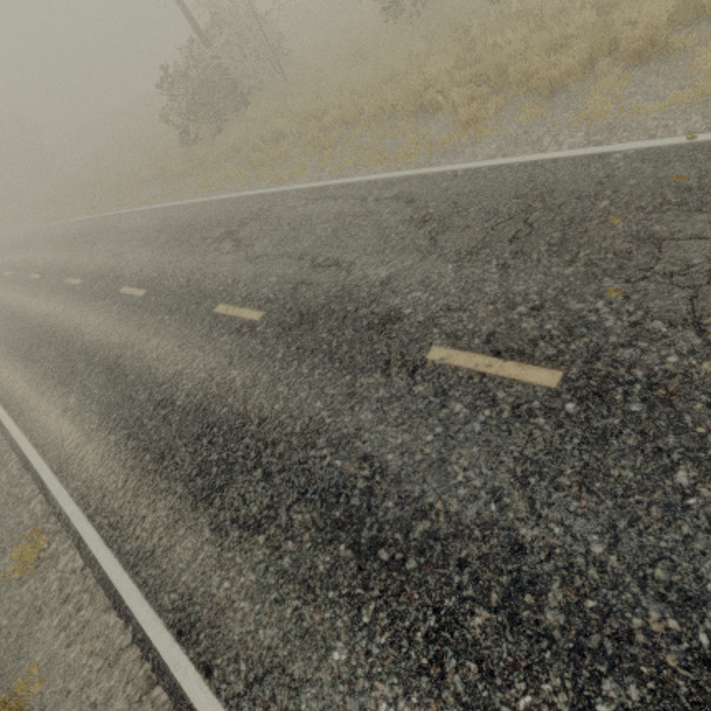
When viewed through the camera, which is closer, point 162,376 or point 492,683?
point 492,683

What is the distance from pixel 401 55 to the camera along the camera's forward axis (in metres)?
14.0

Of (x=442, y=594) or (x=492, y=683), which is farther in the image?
(x=442, y=594)

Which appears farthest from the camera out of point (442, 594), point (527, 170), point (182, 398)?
point (182, 398)

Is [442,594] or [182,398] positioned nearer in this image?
[442,594]

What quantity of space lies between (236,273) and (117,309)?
3.92 m

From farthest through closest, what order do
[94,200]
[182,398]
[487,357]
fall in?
[94,200], [182,398], [487,357]

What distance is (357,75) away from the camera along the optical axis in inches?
606

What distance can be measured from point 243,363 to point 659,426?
540 cm

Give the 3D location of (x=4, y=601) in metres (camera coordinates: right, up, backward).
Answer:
(-4.63, -3.19, -7.63)

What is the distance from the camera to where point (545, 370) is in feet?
15.4

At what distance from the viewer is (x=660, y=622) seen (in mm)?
3211

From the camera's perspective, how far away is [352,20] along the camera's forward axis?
21033 millimetres

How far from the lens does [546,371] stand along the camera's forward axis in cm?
469

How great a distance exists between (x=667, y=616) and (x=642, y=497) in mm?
723

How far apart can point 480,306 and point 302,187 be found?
704 centimetres

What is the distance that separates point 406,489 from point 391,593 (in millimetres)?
831

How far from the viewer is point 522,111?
8.51 meters

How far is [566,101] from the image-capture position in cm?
805

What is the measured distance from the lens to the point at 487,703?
352 cm

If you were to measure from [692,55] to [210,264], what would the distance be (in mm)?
9150

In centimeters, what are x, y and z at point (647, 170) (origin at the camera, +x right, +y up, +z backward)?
(336, 213, -572)

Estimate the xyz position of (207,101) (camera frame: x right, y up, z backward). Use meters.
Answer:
(-5.85, 10.10, -20.12)
